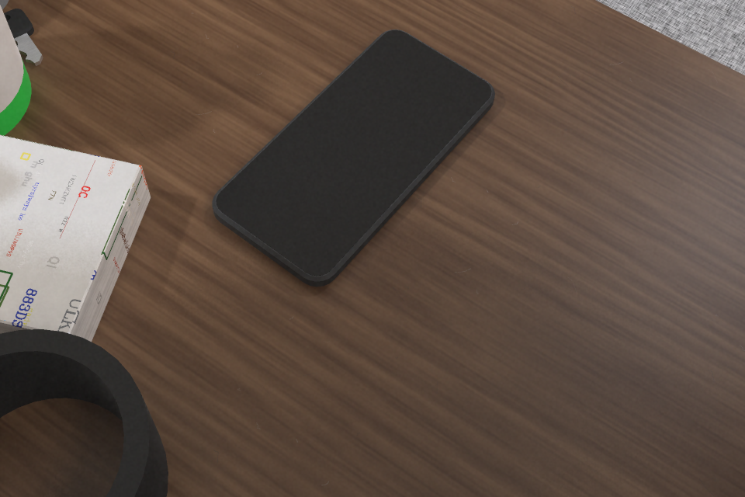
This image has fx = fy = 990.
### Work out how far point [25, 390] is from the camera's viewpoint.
about 40.1 cm

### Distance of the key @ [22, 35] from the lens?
about 50.6 cm

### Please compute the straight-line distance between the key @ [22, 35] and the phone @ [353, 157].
about 18.6 cm

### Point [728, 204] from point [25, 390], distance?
about 33.0 cm

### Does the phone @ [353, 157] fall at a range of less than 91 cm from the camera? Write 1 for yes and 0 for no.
1

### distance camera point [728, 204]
about 47.4 cm

